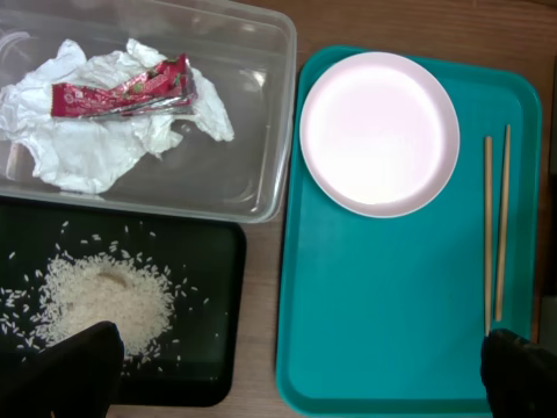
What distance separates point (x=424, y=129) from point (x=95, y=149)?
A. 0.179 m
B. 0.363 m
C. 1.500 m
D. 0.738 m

B

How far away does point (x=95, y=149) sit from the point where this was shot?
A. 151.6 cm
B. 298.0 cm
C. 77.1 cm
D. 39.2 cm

D

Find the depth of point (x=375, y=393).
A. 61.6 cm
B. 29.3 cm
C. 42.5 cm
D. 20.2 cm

C

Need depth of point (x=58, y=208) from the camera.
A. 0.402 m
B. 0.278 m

A

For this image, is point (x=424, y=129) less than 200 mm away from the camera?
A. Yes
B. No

B

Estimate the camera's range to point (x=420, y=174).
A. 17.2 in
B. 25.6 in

A

